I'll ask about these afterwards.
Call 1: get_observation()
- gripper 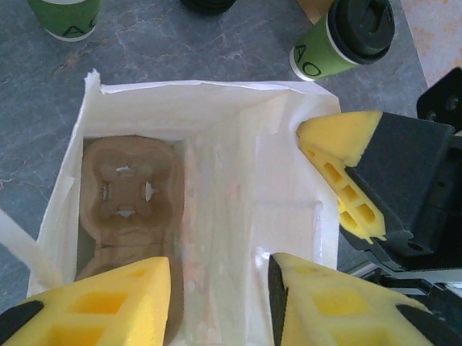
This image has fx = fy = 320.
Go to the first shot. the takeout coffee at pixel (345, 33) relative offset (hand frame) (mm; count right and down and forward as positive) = [141, -39, 307]
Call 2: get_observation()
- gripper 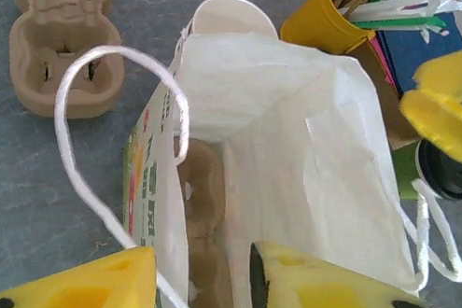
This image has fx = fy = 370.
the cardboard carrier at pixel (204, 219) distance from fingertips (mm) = 288
